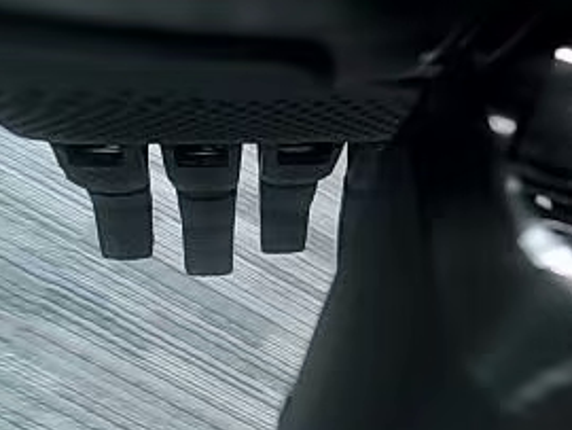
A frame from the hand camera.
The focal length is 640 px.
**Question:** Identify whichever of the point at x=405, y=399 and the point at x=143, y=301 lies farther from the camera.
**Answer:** the point at x=143, y=301

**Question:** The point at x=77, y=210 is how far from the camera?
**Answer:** approx. 23.2 in

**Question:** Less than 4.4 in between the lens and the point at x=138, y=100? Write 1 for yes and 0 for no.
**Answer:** 1

